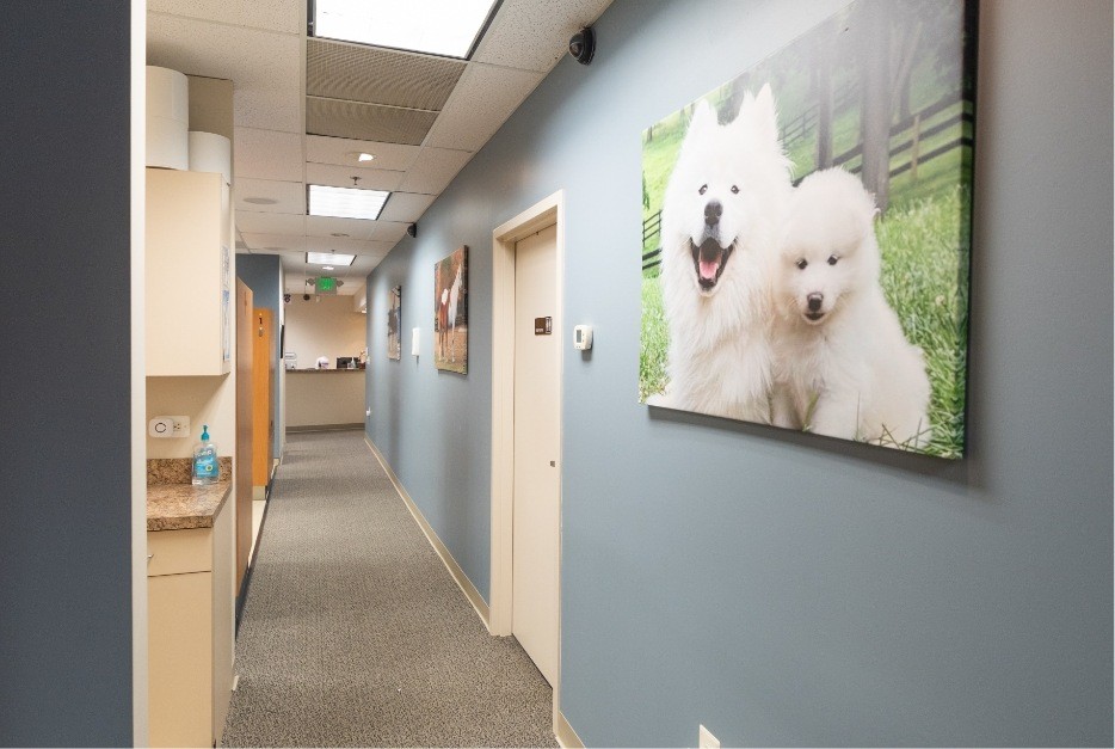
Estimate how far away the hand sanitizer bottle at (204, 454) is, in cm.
272.7
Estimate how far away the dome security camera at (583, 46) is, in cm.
229.7
